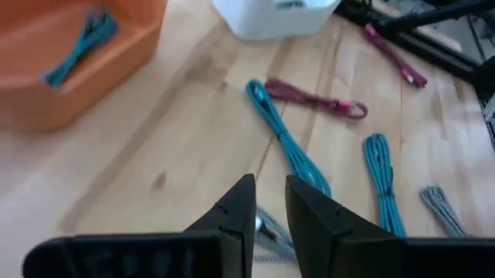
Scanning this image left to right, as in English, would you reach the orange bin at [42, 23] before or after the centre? Before.
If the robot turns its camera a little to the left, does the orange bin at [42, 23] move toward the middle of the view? Yes.
